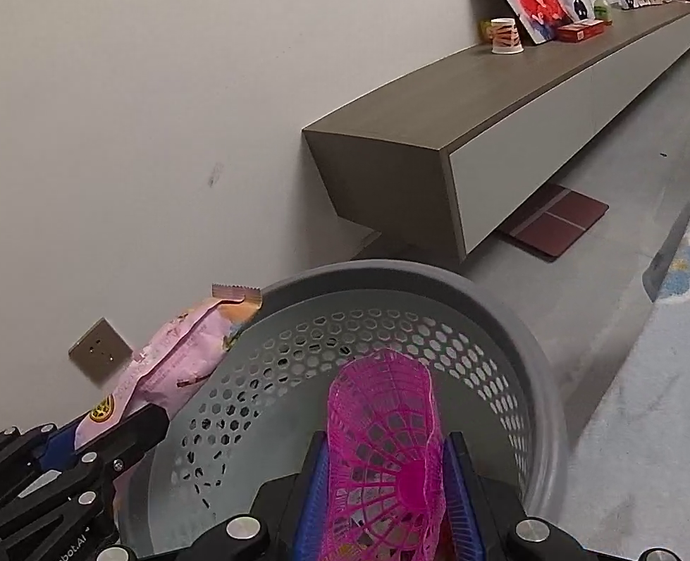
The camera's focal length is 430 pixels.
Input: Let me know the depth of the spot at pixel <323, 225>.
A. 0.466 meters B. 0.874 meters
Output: B. 0.874 meters
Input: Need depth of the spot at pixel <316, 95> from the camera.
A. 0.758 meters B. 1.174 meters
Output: A. 0.758 meters
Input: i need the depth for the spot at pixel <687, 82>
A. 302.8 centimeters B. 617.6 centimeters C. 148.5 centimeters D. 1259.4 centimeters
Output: C. 148.5 centimeters
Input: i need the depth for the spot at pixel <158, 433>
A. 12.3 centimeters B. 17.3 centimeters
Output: B. 17.3 centimeters
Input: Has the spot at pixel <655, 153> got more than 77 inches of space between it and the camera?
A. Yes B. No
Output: B. No
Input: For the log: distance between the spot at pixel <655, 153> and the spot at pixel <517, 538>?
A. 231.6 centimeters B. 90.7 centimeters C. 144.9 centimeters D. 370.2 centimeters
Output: C. 144.9 centimeters
